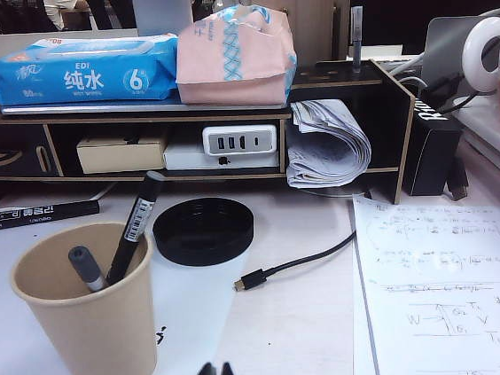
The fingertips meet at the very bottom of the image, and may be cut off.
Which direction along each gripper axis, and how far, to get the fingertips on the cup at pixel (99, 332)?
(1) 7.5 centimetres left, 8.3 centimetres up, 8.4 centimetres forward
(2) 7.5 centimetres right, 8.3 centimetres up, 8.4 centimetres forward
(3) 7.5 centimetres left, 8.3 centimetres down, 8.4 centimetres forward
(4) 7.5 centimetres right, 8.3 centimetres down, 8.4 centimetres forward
(3)
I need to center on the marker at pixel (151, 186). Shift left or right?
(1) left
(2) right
(1)
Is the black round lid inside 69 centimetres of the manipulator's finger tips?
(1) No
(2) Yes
(2)
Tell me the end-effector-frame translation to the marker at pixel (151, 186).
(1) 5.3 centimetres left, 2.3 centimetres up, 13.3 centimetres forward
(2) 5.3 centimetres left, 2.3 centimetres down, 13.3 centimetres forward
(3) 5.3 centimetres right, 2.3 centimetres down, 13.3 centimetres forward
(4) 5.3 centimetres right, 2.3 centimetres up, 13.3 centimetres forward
(2)
